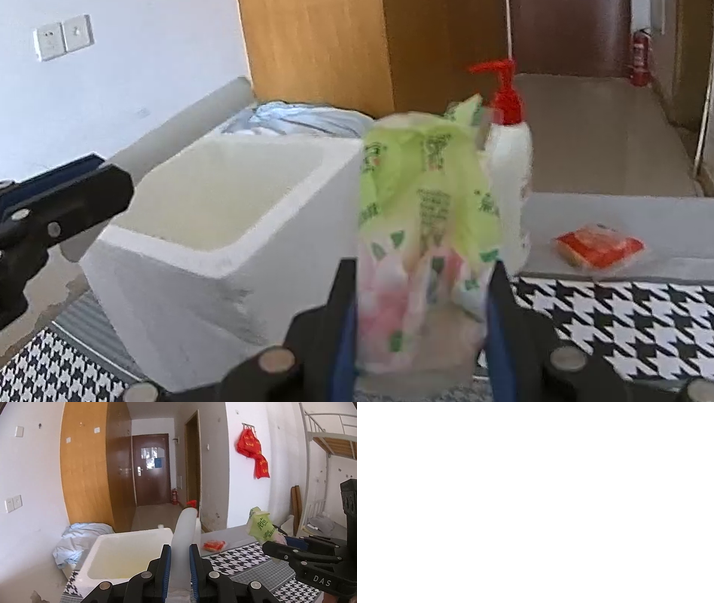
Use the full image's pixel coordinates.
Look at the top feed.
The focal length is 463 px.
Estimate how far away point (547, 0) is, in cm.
354.6
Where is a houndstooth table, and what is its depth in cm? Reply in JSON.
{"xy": [682, 319], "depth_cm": 33.1}
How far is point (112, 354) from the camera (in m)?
0.341
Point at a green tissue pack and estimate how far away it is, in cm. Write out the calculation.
Pixel: (421, 236)
Opposite edges: (357, 245), (499, 247)
Size in the image = √((499 − 357)² + (247 − 245)²) = 142 px
Actual size ≈ 3.6 cm
Depth = focal length × actual size / size in the image = 463 × 3.6 / 142 = 11.7 cm
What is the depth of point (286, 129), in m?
1.510
